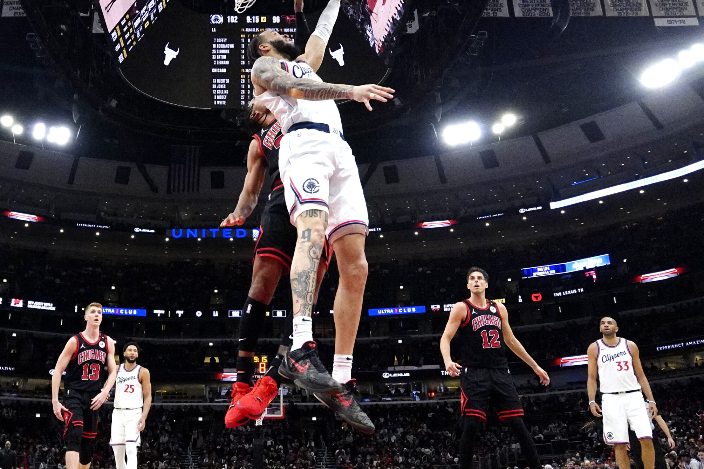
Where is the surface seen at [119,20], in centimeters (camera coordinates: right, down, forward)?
(-497, -457, 1342)

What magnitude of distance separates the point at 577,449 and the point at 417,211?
1369cm

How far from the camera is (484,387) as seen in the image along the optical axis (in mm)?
6832

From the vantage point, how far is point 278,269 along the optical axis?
14.0ft

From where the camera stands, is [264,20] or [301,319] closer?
[301,319]

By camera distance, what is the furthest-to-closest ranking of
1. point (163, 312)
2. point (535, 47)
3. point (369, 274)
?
point (369, 274)
point (163, 312)
point (535, 47)

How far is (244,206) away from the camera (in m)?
4.93

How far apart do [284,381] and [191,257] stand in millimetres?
12545

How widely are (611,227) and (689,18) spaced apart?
1864cm

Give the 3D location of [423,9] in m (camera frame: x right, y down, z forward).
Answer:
(1.78, -5.64, 16.00)

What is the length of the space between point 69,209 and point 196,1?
1919cm

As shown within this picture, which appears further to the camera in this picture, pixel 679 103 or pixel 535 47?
pixel 679 103

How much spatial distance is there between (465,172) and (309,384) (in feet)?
98.8

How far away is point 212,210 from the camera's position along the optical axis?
110 ft

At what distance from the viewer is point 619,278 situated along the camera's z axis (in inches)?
1214

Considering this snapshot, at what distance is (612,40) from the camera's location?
21325 millimetres

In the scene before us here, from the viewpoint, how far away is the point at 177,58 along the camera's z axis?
50.7ft

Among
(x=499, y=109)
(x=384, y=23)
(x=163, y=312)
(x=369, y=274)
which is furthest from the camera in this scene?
(x=369, y=274)

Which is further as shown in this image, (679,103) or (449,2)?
(679,103)

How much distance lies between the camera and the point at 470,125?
28.1 metres

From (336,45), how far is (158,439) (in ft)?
65.5

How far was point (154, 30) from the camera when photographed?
1552cm

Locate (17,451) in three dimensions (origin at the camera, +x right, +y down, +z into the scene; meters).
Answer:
(-13.07, 8.48, 24.90)
